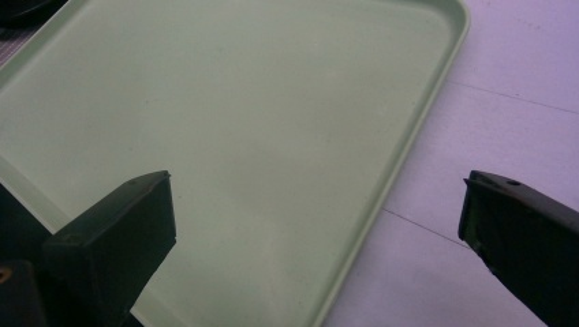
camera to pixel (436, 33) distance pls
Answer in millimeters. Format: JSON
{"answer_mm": 204}

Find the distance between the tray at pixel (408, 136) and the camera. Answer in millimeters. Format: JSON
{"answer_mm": 174}

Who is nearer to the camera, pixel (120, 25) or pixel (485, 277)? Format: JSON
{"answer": "pixel (485, 277)"}

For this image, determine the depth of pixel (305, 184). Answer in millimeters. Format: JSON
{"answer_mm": 181}

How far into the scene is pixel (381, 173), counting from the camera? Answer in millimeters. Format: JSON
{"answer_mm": 173}

